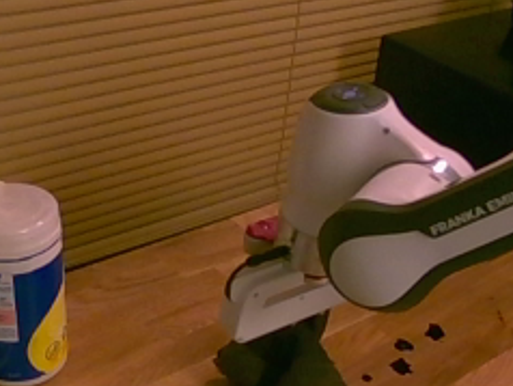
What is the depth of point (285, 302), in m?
0.855
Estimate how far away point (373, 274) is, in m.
0.675
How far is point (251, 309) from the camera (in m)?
0.829
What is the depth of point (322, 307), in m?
0.895
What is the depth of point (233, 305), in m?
0.836
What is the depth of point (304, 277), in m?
0.847
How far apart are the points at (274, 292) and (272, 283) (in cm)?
1.4
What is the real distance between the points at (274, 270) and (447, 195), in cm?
23.8
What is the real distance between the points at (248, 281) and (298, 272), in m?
0.052
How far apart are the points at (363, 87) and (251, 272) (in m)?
0.201
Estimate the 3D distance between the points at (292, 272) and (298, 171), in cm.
10.9
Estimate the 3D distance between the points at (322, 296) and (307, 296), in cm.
2.2
